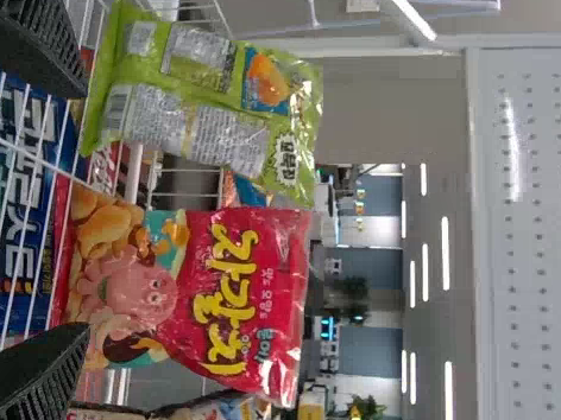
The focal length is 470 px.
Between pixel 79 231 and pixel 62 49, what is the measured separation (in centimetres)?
26.8

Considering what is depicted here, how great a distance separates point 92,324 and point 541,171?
41.0cm

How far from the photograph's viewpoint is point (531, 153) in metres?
0.438

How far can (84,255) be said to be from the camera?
1.196ft

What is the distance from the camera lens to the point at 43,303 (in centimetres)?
42.1

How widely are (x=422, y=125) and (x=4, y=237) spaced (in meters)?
1.726

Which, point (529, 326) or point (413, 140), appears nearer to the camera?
point (529, 326)

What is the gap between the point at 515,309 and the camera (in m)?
0.410

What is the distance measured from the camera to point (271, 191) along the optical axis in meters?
0.445

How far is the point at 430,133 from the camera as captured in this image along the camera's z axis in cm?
192.3

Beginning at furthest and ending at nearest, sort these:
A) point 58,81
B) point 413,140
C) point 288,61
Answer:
point 413,140 → point 288,61 → point 58,81

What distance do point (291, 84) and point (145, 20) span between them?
0.152 metres

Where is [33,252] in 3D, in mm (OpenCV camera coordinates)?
(-220, 38, 412)

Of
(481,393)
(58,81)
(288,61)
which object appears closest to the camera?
(58,81)

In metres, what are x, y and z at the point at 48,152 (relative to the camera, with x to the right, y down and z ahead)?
(-0.207, -0.052, 0.412)

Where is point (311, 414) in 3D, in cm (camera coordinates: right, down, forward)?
(44.3, 290.9, 662.5)

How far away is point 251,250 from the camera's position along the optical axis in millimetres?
411

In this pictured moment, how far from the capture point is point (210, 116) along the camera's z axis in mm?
426

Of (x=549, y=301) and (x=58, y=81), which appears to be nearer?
(x=58, y=81)

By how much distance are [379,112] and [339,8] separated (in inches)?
16.34

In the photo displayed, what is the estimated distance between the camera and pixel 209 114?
426 millimetres

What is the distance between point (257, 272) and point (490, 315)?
0.674 ft

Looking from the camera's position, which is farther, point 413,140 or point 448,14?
point 413,140
